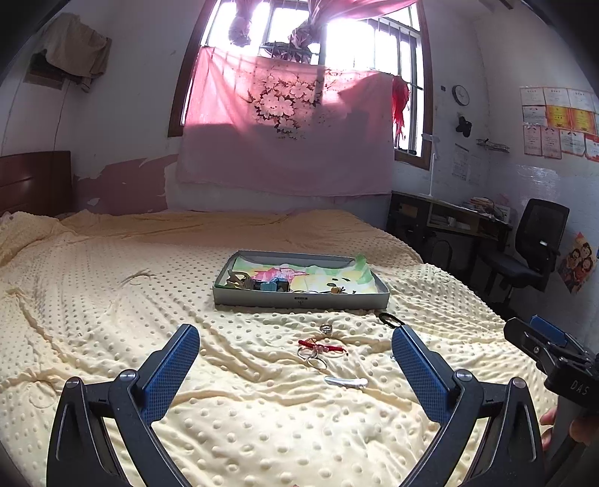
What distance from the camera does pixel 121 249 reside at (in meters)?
0.56

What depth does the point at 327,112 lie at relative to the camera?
1160 millimetres

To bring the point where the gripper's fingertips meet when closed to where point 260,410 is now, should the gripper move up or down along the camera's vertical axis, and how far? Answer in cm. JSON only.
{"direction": "down", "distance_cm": 11.8}

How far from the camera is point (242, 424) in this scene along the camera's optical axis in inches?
6.79

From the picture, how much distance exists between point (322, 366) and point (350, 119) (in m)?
1.38

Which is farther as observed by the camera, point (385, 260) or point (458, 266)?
point (458, 266)

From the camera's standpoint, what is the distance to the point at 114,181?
1.10 metres

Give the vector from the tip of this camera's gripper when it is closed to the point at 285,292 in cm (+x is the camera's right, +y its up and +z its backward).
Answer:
(-1.9, -2.3, -30.4)

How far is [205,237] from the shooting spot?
3.073ft

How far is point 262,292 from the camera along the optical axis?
399 mm

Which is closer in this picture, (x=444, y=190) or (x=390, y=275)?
(x=390, y=275)

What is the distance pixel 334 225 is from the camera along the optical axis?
1046mm

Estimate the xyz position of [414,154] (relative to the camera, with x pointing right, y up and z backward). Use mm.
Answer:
(849, 766, -1364)

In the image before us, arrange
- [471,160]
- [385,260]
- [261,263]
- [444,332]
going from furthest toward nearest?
1. [471,160]
2. [385,260]
3. [261,263]
4. [444,332]

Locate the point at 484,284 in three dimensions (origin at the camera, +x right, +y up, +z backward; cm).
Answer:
(164.2, -20.3, -150.7)

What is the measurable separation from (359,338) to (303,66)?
4.914ft

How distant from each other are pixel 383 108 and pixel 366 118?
16.2 cm

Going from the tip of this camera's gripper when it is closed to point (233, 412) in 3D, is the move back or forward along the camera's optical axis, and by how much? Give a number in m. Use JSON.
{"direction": "forward", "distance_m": 0.055}

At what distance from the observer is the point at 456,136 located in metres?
1.29

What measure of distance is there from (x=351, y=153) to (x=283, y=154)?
40.5 centimetres

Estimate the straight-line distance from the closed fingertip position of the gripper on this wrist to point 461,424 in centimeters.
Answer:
10.3

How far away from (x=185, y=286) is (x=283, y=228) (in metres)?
0.78

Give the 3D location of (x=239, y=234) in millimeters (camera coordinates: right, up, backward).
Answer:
(-260, 124, -1042)

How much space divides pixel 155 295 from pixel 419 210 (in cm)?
123.0

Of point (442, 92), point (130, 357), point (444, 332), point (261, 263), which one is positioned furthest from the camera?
point (442, 92)

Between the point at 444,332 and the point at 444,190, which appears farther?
the point at 444,190

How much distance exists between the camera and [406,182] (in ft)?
4.52
